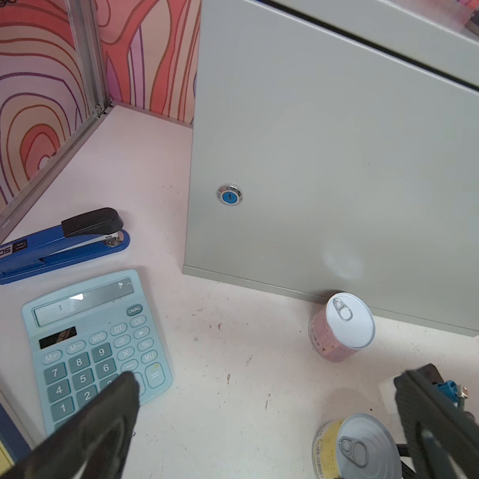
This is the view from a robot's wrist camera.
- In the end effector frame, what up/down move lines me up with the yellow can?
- down: 229 millimeters
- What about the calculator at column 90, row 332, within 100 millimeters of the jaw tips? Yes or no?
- no
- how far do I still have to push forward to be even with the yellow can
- 95 millimeters
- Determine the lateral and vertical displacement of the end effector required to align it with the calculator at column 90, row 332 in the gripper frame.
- left: 200 millimeters, down: 142 millimeters
